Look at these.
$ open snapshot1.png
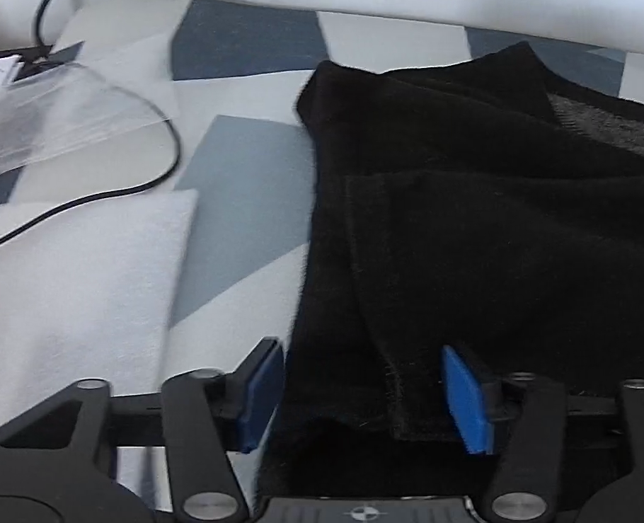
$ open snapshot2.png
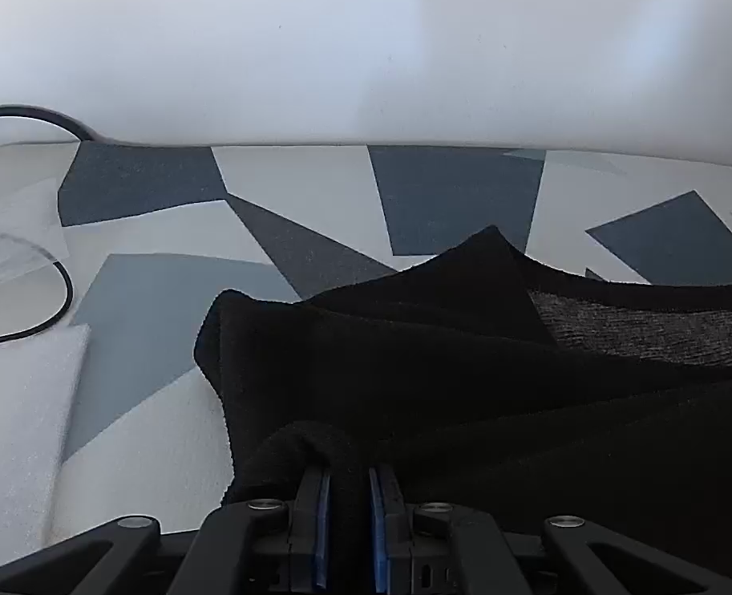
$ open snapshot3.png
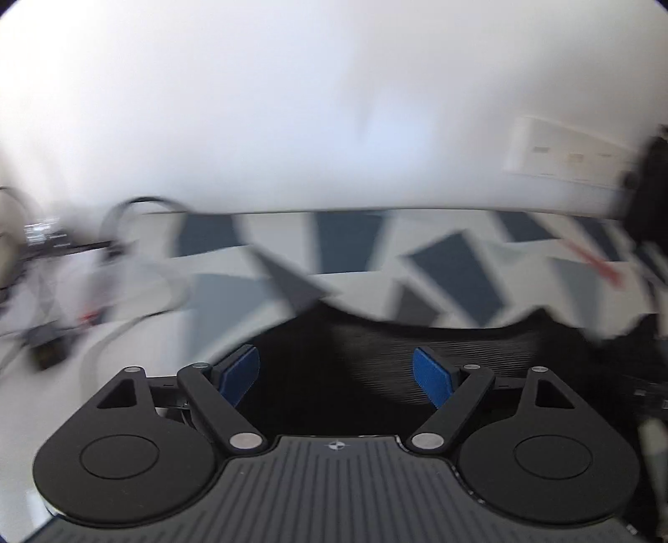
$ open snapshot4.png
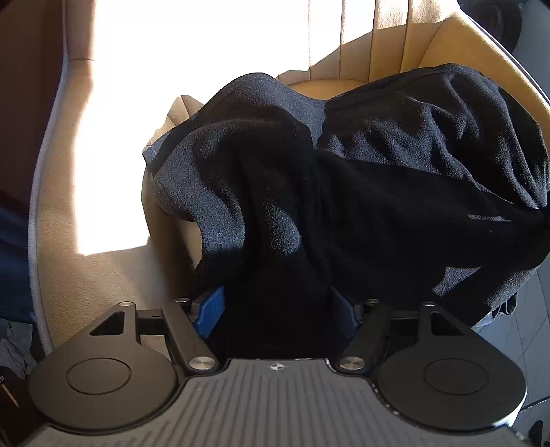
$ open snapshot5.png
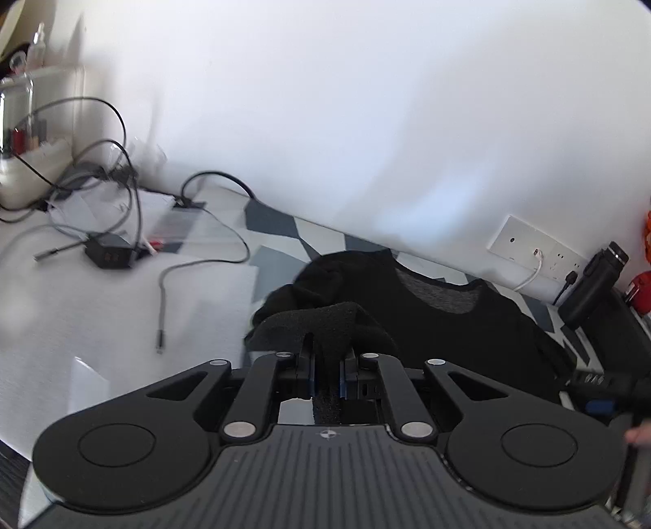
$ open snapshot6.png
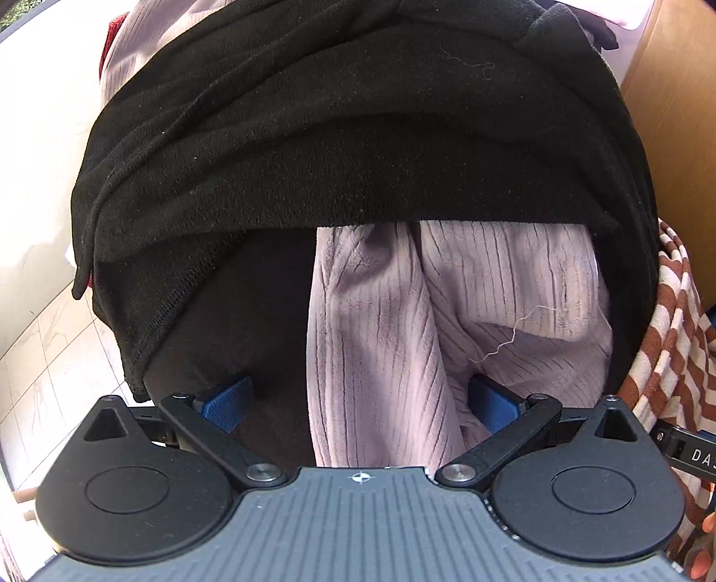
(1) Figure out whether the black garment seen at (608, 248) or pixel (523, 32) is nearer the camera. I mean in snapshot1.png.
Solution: the black garment seen at (608, 248)
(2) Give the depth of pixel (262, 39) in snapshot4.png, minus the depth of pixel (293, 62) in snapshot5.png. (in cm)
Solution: -11.0 cm
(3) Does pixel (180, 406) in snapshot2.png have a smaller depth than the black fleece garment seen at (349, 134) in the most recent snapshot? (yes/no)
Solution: no
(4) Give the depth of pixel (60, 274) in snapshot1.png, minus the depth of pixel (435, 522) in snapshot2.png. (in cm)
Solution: 11.9 cm
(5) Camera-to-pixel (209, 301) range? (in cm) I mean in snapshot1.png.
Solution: around 20.5 cm
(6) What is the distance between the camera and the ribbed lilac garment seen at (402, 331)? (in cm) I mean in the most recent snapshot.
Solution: around 11.4 cm
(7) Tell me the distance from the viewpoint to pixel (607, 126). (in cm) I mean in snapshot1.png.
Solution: around 24.2 cm
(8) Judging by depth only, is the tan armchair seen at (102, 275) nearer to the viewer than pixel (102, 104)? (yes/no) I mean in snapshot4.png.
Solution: yes
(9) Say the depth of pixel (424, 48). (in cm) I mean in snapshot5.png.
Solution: around 36.5 cm
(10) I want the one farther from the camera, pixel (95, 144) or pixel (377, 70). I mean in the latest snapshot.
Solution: pixel (95, 144)
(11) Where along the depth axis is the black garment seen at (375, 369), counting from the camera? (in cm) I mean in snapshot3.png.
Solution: around 24.5 cm
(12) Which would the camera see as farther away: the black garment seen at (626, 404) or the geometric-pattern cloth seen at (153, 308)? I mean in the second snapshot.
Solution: the geometric-pattern cloth
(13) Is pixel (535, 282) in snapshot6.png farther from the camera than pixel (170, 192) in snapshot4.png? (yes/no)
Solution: no
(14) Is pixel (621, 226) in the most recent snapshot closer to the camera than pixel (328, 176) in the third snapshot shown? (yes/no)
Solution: yes
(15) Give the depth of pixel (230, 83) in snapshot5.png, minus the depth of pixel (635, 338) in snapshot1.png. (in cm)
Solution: 25.1 cm
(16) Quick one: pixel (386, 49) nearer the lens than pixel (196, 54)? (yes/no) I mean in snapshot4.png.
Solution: no
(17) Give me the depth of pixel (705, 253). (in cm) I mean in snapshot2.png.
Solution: around 28.4 cm
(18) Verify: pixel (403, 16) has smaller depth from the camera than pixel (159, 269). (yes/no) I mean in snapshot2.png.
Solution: no
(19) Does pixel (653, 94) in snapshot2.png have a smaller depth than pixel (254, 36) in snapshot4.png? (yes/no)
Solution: no
